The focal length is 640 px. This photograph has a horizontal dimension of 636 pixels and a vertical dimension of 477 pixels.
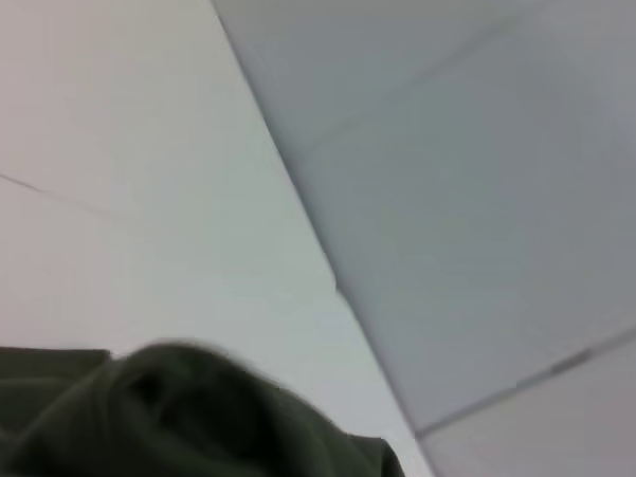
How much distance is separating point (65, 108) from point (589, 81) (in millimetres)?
552

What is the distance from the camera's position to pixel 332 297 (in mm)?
734

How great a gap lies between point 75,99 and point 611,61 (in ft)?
1.838

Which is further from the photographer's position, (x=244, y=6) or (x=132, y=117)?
(x=244, y=6)

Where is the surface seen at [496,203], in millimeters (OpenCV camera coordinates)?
(202, -39, 734)

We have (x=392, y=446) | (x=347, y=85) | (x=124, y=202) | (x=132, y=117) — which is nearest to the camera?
(x=124, y=202)

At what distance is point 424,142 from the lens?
2.576 feet

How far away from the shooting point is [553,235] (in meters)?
0.702

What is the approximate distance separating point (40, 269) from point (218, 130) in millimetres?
389

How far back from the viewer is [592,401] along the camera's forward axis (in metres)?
0.656

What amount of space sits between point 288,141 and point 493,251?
311 mm

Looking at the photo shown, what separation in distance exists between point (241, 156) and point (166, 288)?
317 mm

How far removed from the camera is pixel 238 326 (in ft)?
1.610

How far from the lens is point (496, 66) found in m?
0.767

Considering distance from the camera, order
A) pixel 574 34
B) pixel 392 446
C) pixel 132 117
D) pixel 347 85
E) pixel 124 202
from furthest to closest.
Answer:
1. pixel 347 85
2. pixel 574 34
3. pixel 392 446
4. pixel 132 117
5. pixel 124 202

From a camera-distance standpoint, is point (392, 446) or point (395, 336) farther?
point (395, 336)

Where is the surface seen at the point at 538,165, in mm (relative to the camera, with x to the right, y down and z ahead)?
(244, -81, 724)

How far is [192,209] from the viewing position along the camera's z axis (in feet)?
1.736

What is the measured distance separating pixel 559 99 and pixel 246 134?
1.175 feet

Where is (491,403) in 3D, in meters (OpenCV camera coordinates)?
(0.184, 0.176, 0.694)

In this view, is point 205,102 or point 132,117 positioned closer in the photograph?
point 132,117

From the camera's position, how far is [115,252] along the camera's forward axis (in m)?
0.399

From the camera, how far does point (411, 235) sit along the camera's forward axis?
2.522ft
